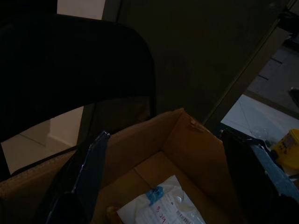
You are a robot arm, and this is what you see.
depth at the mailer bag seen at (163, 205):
387mm.
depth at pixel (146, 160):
498mm.
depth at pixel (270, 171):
69mm.
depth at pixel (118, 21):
716mm.
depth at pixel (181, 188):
424mm.
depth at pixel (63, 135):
875mm.
